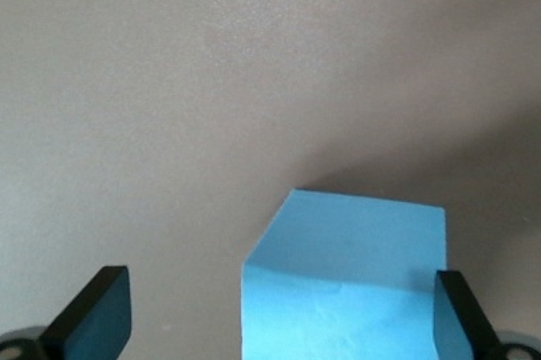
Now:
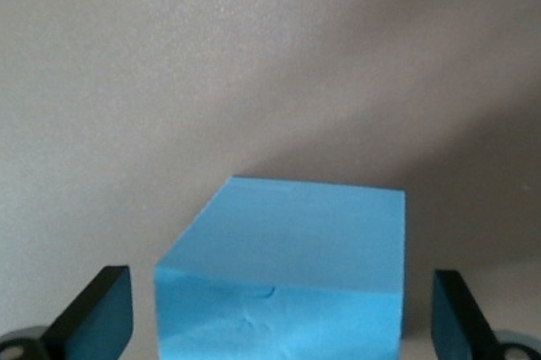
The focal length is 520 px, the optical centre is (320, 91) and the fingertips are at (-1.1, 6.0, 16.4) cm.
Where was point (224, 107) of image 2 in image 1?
[278, 123]
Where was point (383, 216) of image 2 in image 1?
[427, 228]
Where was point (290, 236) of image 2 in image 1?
[345, 244]
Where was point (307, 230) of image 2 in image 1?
[359, 239]
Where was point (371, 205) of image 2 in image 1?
[416, 218]
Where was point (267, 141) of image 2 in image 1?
[321, 156]
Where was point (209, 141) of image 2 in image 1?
[268, 154]
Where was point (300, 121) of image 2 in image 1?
[350, 139]
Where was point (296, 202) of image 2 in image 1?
[349, 213]
